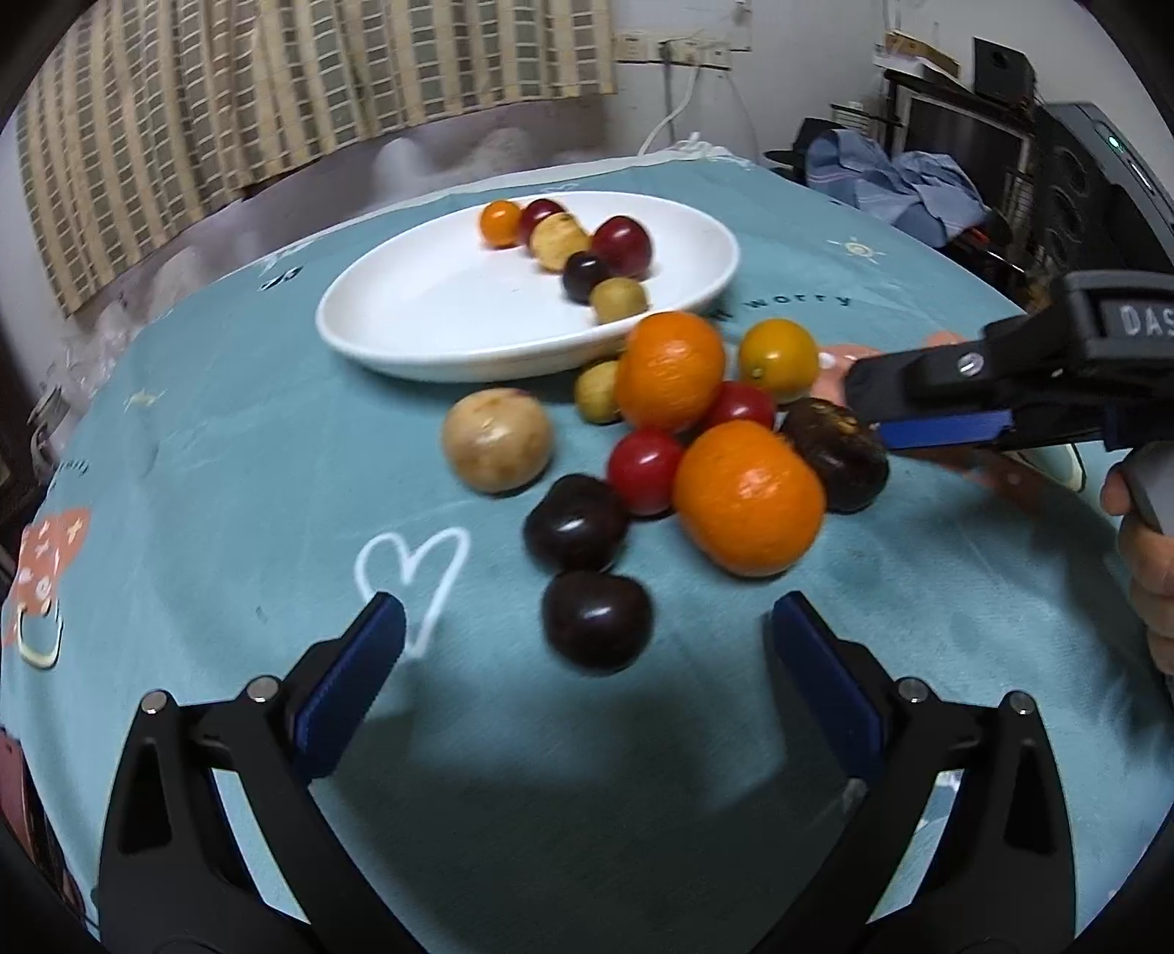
Operator: In a horizontally flipped copy of this photo, which side would the dark mangosteen be on compared with the tan fruit near (497, 438), left or right?
(1) left
(2) right
Robot: (1) left
Operator: If the tan fruit near (497, 438) and the yellow fruit near (777, 357) were packed in a box in reverse order from how the photo shows them, which side would the tan fruit near (497, 438) be on, right or left?
(1) right
(2) left
Robot: (1) right
